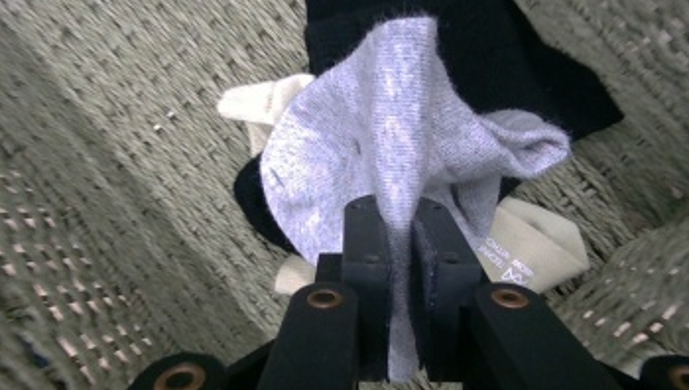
[INFO] the grey sock @ (x=400, y=136) → point (x=294, y=81) length: 8.4 cm
[INFO] proximity winner the grey sock @ (x=400, y=136) vs point (x=445, y=184): the grey sock @ (x=400, y=136)
[INFO] measured depth of point (x=178, y=219): 21.4 cm
[INFO] point (x=156, y=111) to point (x=252, y=282) dist: 9.8 cm
[INFO] point (x=103, y=121) depth (from camera): 21.9 cm
[INFO] point (x=294, y=81) depth (from camera): 16.4 cm
